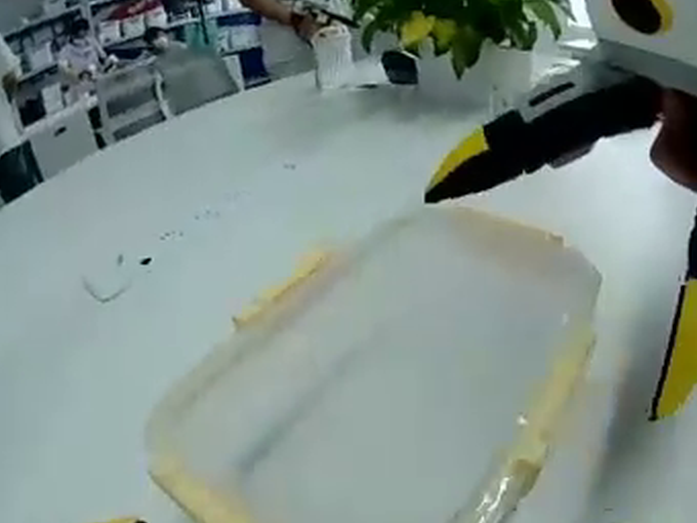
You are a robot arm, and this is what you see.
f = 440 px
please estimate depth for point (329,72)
Roughly 89.4 cm.

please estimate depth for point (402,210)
Roughly 38.2 cm.

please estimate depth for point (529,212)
Roughly 36.4 cm.

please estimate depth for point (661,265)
Roughly 28.4 cm.

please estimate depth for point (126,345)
Roughly 26.8 cm.

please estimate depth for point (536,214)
Roughly 36.1 cm.

